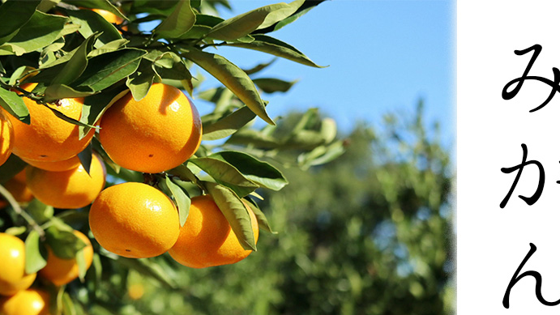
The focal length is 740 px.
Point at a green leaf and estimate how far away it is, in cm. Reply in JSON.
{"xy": [276, 49], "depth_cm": 51.9}
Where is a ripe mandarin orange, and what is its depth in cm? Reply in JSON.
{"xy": [151, 130], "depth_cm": 49.2}
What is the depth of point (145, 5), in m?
0.591
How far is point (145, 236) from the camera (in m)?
0.509
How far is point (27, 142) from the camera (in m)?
0.496
